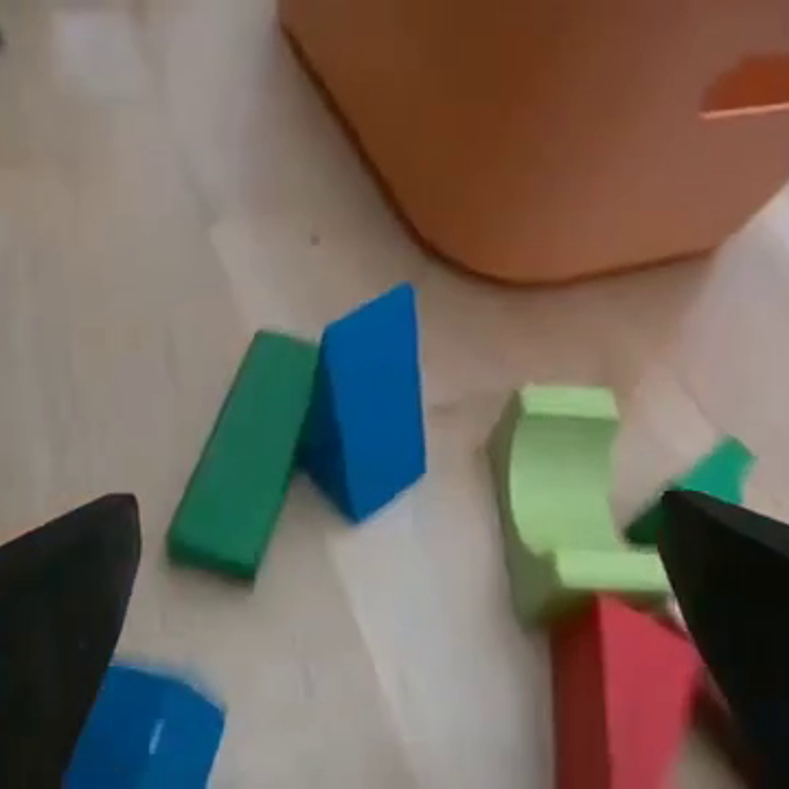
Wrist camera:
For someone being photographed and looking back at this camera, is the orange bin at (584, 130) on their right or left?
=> left
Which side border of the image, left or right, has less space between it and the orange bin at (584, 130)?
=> right
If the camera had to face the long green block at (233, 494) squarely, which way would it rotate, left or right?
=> left
